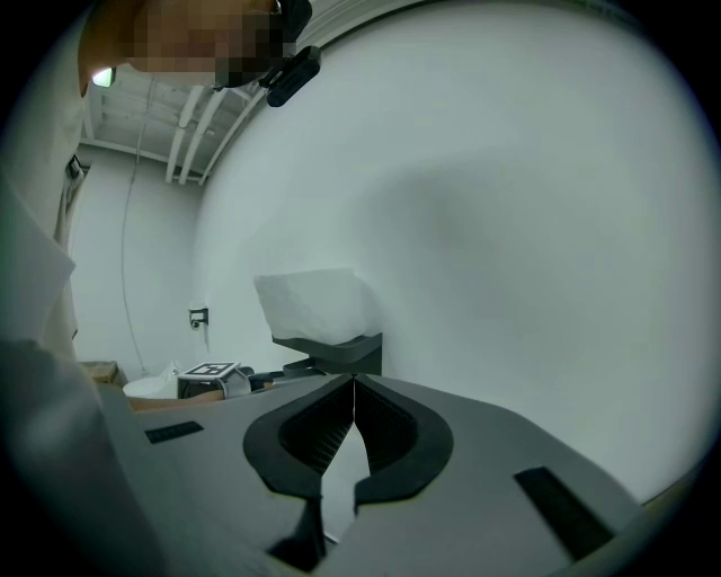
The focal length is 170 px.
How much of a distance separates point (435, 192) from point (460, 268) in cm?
12.0

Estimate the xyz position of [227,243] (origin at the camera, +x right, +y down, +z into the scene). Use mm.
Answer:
(-610, -200, 660)

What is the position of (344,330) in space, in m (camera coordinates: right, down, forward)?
(-0.021, 0.061, 0.234)

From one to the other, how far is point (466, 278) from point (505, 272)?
0.050 m

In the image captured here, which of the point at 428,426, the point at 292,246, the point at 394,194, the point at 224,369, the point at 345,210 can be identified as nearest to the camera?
the point at 428,426

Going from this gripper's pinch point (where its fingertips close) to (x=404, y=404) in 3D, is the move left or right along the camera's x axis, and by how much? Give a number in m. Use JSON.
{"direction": "right", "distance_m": 0.027}

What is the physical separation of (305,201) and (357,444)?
1.785 ft

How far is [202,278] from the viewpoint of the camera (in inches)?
37.21

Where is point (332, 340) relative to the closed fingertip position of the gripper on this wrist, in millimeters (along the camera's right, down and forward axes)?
(-28, 20, 116)

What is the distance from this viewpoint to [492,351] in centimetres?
17.6

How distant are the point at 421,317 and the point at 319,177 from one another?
37.0 centimetres

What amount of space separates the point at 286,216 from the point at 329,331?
1.116ft

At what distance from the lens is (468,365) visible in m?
0.191

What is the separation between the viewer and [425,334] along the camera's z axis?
0.225 meters

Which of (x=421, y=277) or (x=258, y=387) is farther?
(x=421, y=277)

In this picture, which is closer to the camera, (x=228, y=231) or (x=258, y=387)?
(x=258, y=387)

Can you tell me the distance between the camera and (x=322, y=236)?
1.096 ft

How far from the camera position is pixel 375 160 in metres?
0.277

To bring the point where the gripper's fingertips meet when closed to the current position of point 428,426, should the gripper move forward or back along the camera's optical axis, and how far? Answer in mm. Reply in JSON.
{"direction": "back", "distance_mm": 56}

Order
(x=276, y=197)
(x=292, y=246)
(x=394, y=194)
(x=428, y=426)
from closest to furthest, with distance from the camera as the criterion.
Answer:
(x=428, y=426)
(x=394, y=194)
(x=292, y=246)
(x=276, y=197)

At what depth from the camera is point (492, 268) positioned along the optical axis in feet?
0.597

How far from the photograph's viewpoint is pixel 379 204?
27.1 centimetres

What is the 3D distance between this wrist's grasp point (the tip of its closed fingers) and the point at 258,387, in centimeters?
15.3

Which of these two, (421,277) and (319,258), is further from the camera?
(319,258)

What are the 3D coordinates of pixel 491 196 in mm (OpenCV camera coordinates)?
(180, -123, 180)

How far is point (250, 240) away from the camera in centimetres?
51.2

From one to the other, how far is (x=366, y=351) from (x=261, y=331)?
0.371m
